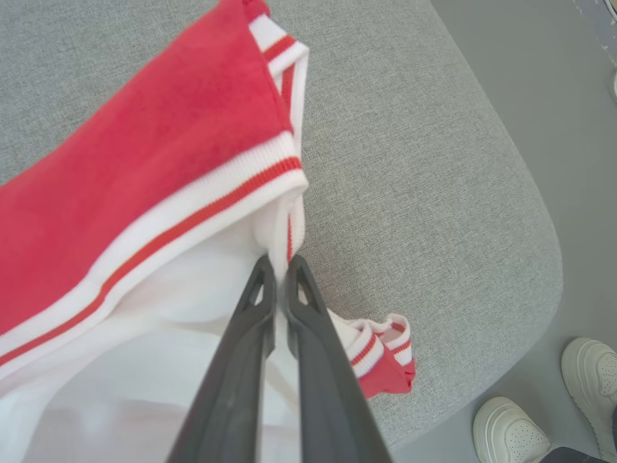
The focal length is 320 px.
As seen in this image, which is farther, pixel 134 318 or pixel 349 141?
pixel 349 141

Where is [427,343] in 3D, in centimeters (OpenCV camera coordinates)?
(6.5, 6.1, 17.8)

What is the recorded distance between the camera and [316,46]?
195mm

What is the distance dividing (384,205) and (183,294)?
118mm

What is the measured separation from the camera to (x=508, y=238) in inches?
7.67

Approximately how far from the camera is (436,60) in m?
0.212

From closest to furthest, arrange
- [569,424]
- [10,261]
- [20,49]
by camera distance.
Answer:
[10,261]
[20,49]
[569,424]

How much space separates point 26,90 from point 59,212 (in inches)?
3.15

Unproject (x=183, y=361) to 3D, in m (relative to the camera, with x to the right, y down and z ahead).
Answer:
(-0.059, 0.061, 0.146)

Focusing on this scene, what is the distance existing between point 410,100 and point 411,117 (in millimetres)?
12

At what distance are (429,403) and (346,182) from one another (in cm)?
13.0

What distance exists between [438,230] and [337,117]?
8.9cm

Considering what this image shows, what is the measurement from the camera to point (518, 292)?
0.192 metres

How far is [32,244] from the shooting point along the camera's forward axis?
13.7 centimetres

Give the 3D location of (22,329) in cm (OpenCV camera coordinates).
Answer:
(-13.0, 4.5, 13.3)

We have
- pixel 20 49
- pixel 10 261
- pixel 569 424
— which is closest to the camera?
pixel 10 261

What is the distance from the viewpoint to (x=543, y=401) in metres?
0.577

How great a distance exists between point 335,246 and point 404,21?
164 millimetres

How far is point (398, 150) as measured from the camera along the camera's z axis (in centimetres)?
19.2

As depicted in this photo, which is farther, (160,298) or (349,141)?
(349,141)

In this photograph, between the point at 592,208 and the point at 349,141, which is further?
the point at 592,208

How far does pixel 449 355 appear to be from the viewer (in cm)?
17.9

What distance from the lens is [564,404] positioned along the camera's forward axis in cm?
56.5
